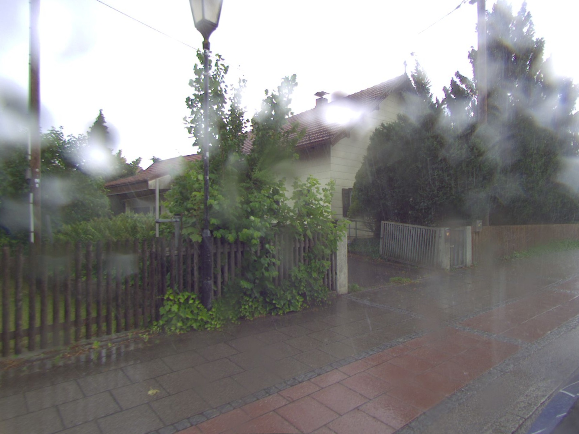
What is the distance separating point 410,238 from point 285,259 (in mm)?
6982

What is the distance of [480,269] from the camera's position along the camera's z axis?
9.16 metres

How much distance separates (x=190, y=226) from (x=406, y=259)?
6.73 meters

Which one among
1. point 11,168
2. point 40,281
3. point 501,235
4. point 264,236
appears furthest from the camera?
point 501,235

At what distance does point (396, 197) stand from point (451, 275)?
2738mm

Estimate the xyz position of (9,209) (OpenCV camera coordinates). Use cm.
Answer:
(-691, -18, 873)

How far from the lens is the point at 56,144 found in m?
9.21

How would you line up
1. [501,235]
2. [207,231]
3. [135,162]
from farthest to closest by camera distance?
[135,162]
[501,235]
[207,231]

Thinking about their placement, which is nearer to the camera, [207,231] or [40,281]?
[207,231]

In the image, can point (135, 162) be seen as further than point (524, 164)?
Yes

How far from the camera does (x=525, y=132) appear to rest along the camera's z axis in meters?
14.2

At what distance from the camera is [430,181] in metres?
9.74

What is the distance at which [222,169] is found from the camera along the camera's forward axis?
5.50 metres

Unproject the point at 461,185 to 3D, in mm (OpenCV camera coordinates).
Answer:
(4642, -816, 9768)

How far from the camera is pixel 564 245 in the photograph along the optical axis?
47.3ft

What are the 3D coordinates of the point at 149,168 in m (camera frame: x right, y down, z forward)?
(-11.18, -3.70, 28.40)

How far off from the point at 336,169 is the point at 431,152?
14.9ft

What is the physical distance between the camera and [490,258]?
10.5m

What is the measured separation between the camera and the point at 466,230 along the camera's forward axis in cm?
973

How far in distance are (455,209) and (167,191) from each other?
8.31 metres

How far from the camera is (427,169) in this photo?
32.0ft

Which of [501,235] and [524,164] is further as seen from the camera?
[524,164]

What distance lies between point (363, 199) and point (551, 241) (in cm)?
853
